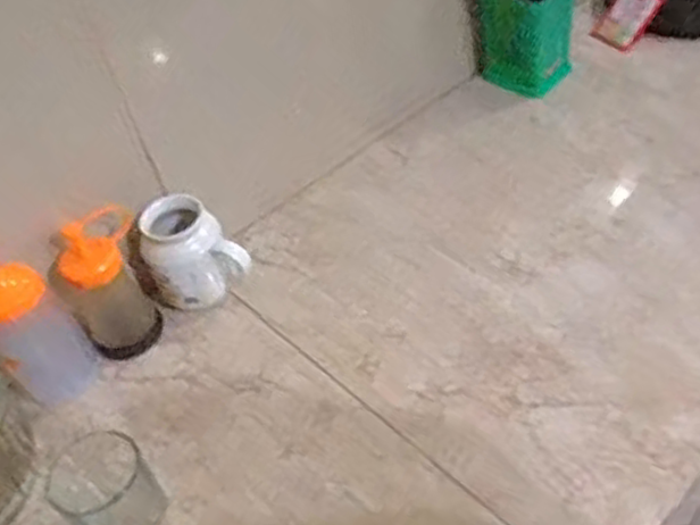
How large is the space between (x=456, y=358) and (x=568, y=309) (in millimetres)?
129

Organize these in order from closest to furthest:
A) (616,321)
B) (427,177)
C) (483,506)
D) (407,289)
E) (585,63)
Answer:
(483,506), (616,321), (407,289), (427,177), (585,63)

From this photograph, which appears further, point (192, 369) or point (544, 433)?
point (192, 369)

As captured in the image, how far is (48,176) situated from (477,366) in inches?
18.20

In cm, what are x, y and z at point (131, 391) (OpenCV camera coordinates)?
(-21.6, 12.8, 82.8)

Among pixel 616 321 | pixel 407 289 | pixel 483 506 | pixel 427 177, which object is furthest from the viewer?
pixel 427 177

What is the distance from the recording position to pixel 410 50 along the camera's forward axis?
1.05 metres

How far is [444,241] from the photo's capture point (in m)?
0.89

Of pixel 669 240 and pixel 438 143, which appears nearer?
pixel 669 240

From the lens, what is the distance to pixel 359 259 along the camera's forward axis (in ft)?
2.96

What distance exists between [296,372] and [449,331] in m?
0.16

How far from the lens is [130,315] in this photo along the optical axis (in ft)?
2.81

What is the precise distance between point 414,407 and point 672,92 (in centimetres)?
55.2

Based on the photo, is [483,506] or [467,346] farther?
[467,346]

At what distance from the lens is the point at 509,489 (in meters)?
0.68

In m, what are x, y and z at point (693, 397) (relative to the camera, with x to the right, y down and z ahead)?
(0.319, 0.125, 0.712)

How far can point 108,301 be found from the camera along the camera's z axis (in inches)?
33.24

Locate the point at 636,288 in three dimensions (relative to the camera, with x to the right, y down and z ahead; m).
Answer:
(0.297, 0.027, 0.799)

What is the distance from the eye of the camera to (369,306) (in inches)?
33.61

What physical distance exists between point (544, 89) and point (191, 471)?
0.67 m

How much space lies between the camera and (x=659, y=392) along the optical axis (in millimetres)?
718

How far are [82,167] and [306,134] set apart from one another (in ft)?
1.03

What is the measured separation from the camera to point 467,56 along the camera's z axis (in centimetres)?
106.8
